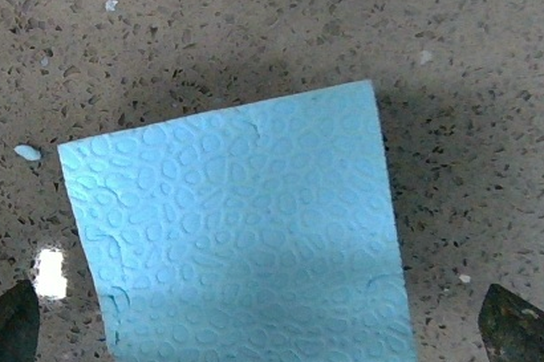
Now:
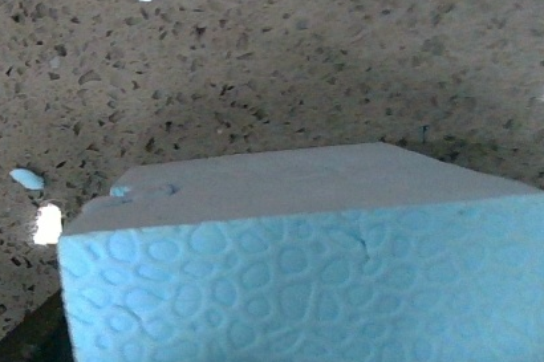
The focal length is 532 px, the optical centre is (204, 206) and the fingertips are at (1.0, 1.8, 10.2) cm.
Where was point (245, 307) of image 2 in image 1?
[184, 178]
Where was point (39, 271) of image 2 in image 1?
[40, 227]
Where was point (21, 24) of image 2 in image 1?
[18, 34]
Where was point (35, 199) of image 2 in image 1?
[34, 169]
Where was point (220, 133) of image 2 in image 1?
[175, 106]
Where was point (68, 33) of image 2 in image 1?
[53, 39]
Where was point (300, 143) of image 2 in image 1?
[234, 105]
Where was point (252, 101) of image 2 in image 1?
[197, 80]
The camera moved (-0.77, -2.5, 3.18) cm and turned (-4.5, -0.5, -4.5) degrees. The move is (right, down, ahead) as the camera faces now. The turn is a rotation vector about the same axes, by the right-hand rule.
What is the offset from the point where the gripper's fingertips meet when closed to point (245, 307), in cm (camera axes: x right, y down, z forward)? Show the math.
Same point in image 1: (184, 178)
Lens distortion: small
Corrected for the turn = (184, 178) rotated by (4.5, 0.5, 4.5) degrees = (192, 135)
Disparity in y = 135 - 307 = -172 px
Pixels from centre = 135 - 206 = -71 px
Depth = (focal length * move down - pixels from centre * move ahead) / disparity = (532 * (-2.5) - (-71) * 3.18) / (-172) = (-1330 - (-225.78)) / (-172) = -1104.22 / (-172) = 6.4 cm
Right of the camera = (x - centre x) * depth / focal length = (245 - 204) * 6.4 / 532 = 0.5 cm
Down from the camera = (y - centre y) * depth / focal length = (307 - 206) * 6.4 / 532 = 1.2 cm
From the fingertips = (right, down, depth) - fingertips = (0.5, 1.2, 6.4) - (1.0, 1.8, 10.2) = (-0.5, -0.6, -3.8) cm
Between the fingers? no
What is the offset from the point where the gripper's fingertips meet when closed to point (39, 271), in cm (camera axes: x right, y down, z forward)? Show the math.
Same point in image 1: (40, 227)
Lens distortion: small
Corrected for the turn = (40, 227) rotated by (4.5, 0.5, 4.5) degrees = (45, 173)
Disparity in y = 173 - 271 = -98 px
Pixels from centre = 173 - 206 = -33 px
Depth = (focal length * move down - pixels from centre * move ahead) / disparity = (532 * (-2.5) - (-33) * 3.18) / (-98) = (-1330 - (-104.94)) / (-98) = -1225.06 / (-98) = 12.5 cm
Right of the camera = (x - centre x) * depth / focal length = (39 - 204) * 12.5 / 532 = -3.9 cm
Down from the camera = (y - centre y) * depth / focal length = (271 - 206) * 12.5 / 532 = 1.5 cm
From the fingertips = (right, down, depth) - fingertips = (-3.9, 1.5, 12.5) - (1.0, 1.8, 10.2) = (-4.9, -0.3, 2.3) cm
Between the fingers? no
